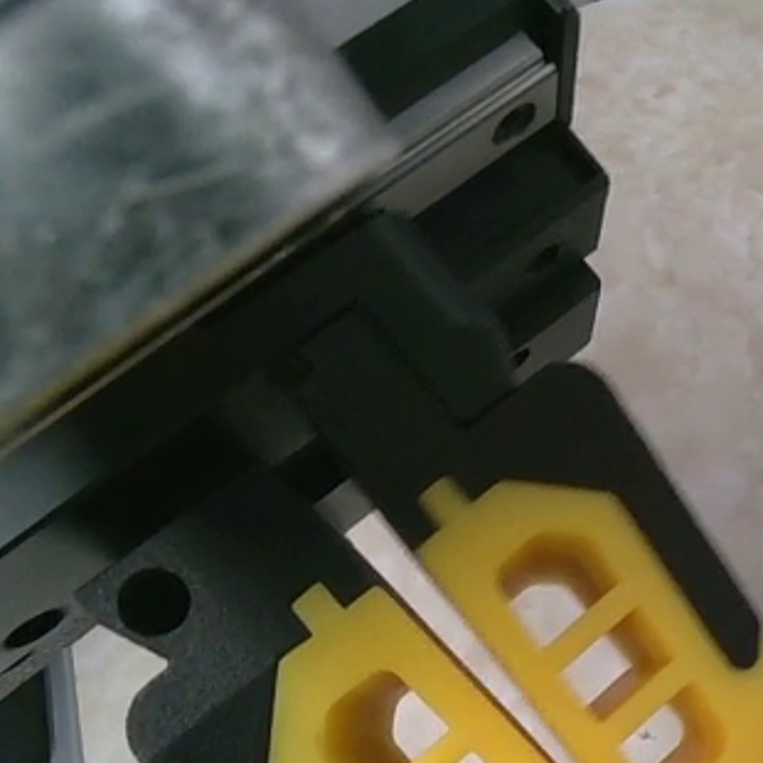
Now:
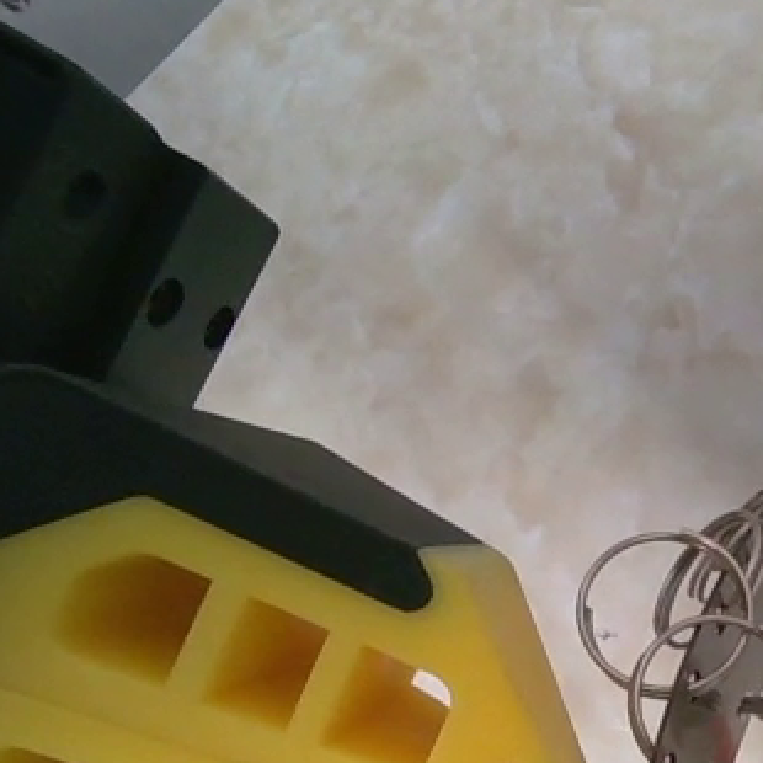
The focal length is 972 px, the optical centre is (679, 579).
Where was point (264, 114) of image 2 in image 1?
hidden
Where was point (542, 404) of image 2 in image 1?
hidden
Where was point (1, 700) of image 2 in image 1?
moved
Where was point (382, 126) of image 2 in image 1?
hidden
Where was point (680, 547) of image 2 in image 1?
hidden
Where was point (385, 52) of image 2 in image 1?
hidden
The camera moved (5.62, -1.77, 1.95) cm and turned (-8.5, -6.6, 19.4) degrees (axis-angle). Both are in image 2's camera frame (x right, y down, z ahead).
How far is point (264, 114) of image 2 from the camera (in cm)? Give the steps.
Same point in image 1: hidden, so can't triangulate
Estimated depth: about 45.5 cm
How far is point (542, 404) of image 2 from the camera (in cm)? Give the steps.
Same point in image 1: hidden, so can't triangulate
Estimated depth: about 33.2 cm
